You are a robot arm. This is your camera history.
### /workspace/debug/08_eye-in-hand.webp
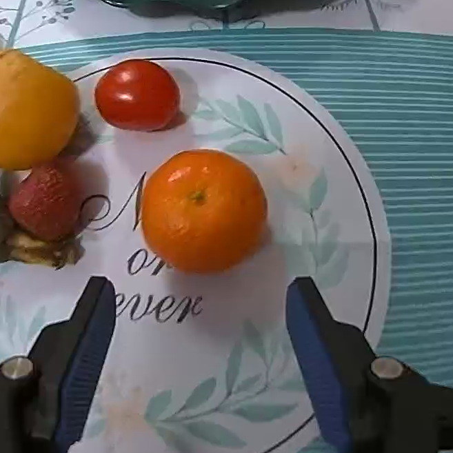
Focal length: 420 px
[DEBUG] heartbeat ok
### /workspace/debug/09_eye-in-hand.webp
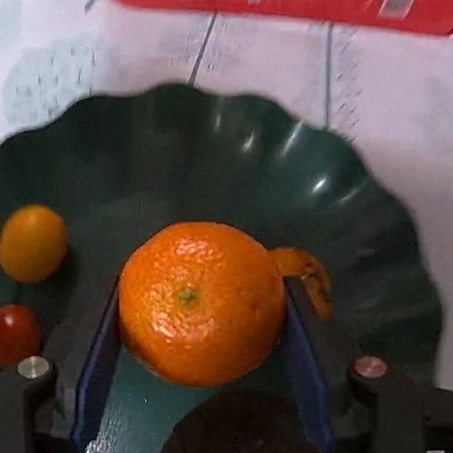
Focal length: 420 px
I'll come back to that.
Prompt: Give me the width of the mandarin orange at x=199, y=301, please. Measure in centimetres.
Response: 4.4

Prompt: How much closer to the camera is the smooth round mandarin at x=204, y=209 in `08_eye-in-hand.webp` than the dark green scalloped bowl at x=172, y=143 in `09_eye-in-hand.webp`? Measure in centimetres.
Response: 7.9

